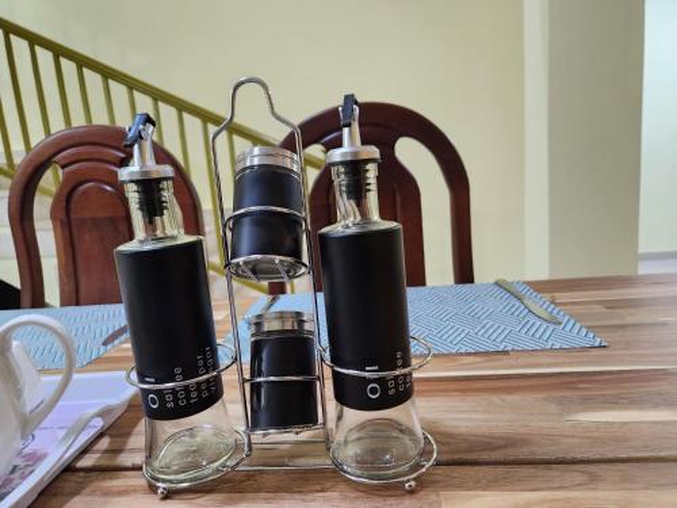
Range to the metal ring on bottle seen at column 381, row 373?
A: 36.1 inches B: 137.7 inches C: 70.5 inches D: 18.5 inches
D: 18.5 inches
Work out how far the spice jar lid seen at column 280, row 323 is from the point at column 271, row 388.
A: 2.0 inches B: 1.1 inches
A: 2.0 inches
How far does the spice jar lid seen at column 280, row 323 lie from the point of view of this shot?
A: 8.8 inches B: 13.5 inches C: 20.7 inches D: 31.7 inches
C: 20.7 inches
For this image, determine the depth of the bottle pour spout cap seen at column 351, row 137.
A: 9.4 inches B: 18.6 inches C: 13.3 inches
B: 18.6 inches
Tell me the distance from the viewpoint to the black dispenser bottle seen at column 366, row 317.
A: 32.0 inches B: 10.6 inches C: 18.4 inches D: 55.7 inches
C: 18.4 inches
Work out how far the metal bottle holder is from the camera's viewpoint.
A: 20.0 inches B: 13.5 inches
A: 20.0 inches
Depth estimate for the blue patterned placemat seen at column 463, row 320, please.
A: 19.5 inches B: 11.5 inches C: 33.2 inches D: 56.5 inches
C: 33.2 inches
Report the depth value at the point at column 308, row 374.
A: 33.4 inches B: 20.2 inches C: 55.3 inches
B: 20.2 inches
